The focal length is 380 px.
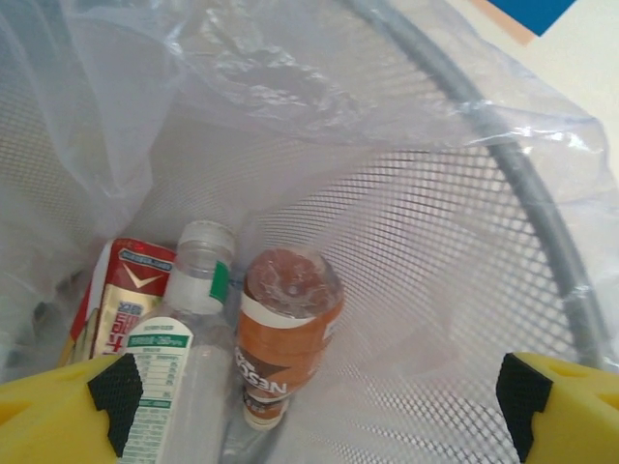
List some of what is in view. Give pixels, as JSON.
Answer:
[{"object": "brown-label bottle", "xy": [285, 337]}, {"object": "white-cap bottle", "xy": [189, 318]}, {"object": "red-label pack", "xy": [126, 291]}]

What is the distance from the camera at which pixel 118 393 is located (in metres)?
0.09

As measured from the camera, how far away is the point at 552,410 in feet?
0.24

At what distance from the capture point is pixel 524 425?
0.272ft

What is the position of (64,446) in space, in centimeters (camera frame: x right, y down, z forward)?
(-4.5, 3.9, 6.9)

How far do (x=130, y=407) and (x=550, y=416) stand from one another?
0.304ft

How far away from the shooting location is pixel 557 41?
1.264ft

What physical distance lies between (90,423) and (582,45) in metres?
0.49

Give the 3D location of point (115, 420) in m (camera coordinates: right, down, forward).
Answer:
(-0.044, 0.043, 0.085)

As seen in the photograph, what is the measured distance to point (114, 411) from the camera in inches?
3.33

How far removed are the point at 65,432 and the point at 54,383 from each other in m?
0.01

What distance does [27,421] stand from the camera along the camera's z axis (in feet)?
0.21

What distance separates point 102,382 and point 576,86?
50.4cm

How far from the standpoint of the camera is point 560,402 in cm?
7.1

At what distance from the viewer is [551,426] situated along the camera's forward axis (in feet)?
0.24
